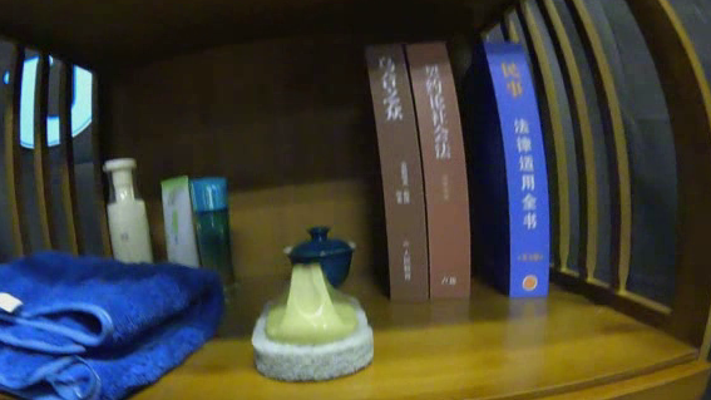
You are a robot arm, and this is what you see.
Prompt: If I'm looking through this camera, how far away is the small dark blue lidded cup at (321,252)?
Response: It's roughly 0.389 m from the lens.

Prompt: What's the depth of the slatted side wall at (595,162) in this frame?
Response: About 0.325 m from the camera.

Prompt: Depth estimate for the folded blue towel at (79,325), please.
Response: Close to 0.184 m.

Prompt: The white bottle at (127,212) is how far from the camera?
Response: About 0.393 m from the camera.

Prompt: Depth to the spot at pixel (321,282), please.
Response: The depth is 0.238 m.

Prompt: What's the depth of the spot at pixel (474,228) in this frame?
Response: Looks like 0.432 m.

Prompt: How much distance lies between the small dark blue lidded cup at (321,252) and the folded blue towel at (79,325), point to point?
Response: Estimated: 0.240 m.

